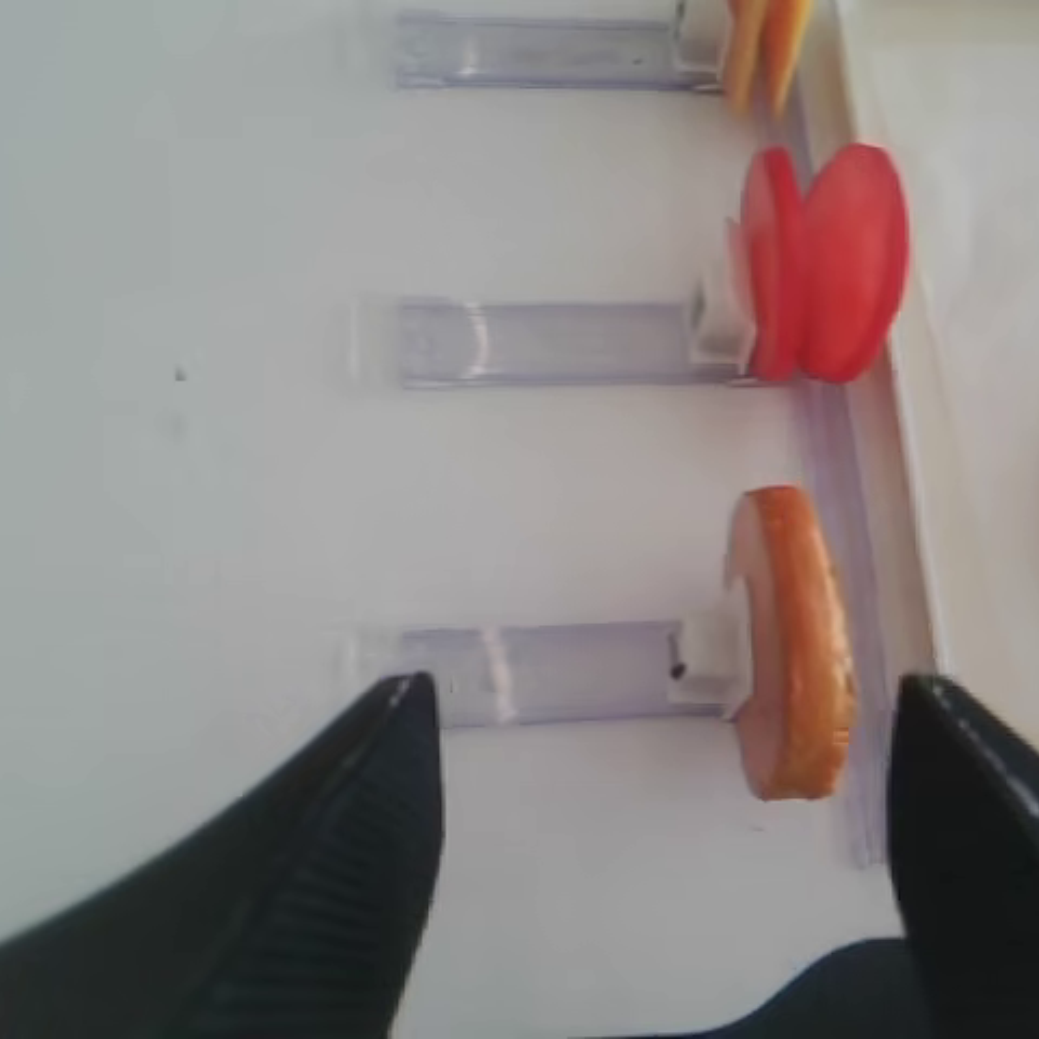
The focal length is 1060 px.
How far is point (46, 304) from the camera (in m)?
0.389
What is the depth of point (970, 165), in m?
0.455
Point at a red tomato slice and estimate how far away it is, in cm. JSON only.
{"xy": [853, 211], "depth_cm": 35.8}
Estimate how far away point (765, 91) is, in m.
0.434
